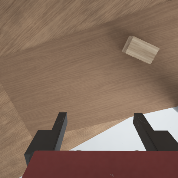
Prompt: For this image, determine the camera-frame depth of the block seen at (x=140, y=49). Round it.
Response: 30 cm

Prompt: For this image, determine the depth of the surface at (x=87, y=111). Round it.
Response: 41 cm

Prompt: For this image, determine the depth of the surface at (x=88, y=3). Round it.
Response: 31 cm

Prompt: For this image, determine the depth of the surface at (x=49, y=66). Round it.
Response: 36 cm

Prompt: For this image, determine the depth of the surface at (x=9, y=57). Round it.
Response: 36 cm

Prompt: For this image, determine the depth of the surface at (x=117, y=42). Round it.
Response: 33 cm

